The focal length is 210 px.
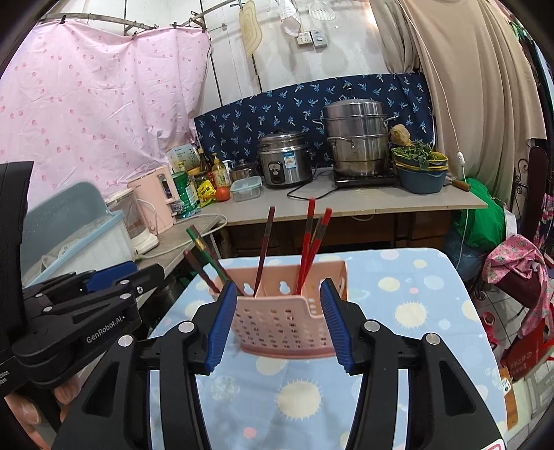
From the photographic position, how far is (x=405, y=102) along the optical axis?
83.5 cm

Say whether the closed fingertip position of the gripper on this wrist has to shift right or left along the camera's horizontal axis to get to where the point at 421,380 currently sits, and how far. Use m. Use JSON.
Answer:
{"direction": "right", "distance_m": 0.049}

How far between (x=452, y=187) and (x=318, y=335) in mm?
874

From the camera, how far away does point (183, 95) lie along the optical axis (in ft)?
3.254

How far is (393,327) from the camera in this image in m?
0.297

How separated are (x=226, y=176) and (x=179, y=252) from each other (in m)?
0.684

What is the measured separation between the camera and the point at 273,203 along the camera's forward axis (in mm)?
863

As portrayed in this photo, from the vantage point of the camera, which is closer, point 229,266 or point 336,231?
point 229,266

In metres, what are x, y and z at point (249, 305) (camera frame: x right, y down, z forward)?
(-0.037, 0.091, 0.257)

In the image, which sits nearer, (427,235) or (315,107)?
(427,235)

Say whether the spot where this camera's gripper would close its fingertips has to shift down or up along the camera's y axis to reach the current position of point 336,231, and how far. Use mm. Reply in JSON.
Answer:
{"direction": "up", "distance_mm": 42}

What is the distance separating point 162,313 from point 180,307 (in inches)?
10.21

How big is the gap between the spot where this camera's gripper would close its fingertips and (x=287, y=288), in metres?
0.189

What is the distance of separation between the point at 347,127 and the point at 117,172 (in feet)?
3.161

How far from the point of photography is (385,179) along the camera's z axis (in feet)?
2.573

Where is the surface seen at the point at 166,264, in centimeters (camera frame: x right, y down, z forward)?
(-31.2, 8.8, 53.3)

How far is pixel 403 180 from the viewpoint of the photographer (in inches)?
28.35

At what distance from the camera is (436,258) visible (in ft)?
1.352

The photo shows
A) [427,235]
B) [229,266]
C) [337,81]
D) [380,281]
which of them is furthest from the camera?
[337,81]

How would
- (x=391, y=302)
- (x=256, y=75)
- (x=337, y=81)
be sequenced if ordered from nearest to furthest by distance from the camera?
(x=391, y=302) → (x=337, y=81) → (x=256, y=75)

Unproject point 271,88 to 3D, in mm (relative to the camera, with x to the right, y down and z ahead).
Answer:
(-44, -878, 1097)

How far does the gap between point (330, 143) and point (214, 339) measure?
90.0cm

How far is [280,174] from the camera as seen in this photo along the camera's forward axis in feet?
3.136

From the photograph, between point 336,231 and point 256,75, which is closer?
point 336,231

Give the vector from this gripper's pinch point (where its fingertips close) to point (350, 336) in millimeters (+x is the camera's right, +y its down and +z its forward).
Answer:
(27, 3, -57)

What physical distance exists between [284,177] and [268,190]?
0.122 metres

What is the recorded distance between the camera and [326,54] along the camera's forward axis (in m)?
0.920
